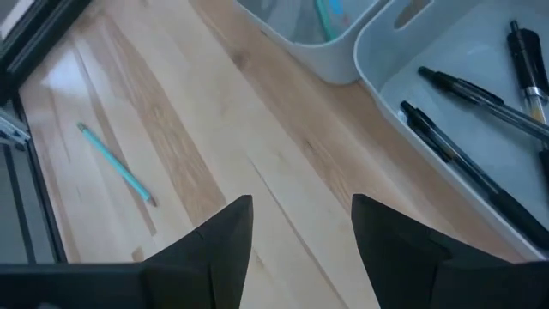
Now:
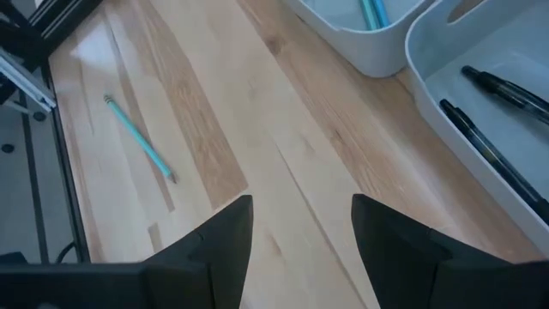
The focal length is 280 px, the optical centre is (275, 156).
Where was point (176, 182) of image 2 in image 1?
[156, 205]
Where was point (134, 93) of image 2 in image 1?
[107, 119]
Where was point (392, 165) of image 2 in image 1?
[362, 169]
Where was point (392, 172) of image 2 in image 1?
[363, 175]
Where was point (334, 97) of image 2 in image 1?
[302, 107]
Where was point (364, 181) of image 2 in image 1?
[337, 187]
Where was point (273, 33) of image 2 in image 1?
[238, 49]
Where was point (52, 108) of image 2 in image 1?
[27, 141]
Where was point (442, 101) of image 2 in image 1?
[402, 103]
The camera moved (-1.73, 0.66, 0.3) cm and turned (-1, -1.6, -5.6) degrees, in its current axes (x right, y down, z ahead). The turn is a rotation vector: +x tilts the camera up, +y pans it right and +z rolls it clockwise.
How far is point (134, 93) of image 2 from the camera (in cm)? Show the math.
Same point in image 1: (107, 119)
Lens distortion: small
Corrected for the turn = (107, 119) rotated by (1, 1.6, 5.6) degrees = (122, 99)
Parallax in x = 122 - 134 = -12 px
Pixels from centre = 122 - 275 = -153 px
Depth = (focal length * move right - pixels from centre * move ahead) / parallax = (280 * (-1.73) - (-153) * 0.3) / (-12) = (-484.4 - (-45.9)) / (-12) = -438.5 / (-12) = 36.5 cm
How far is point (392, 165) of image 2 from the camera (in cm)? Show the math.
Same point in image 1: (362, 169)
Lens distortion: small
Corrected for the turn = (362, 169) rotated by (1, 1.6, 5.6) degrees = (369, 173)
Parallax in x = 369 - 392 = -23 px
Pixels from centre = 369 - 275 = 94 px
Depth = (focal length * move right - pixels from centre * move ahead) / parallax = (280 * (-1.73) - 94 * 0.3) / (-23) = (-484.4 - 28.2) / (-23) = -512.6 / (-23) = 22.3 cm
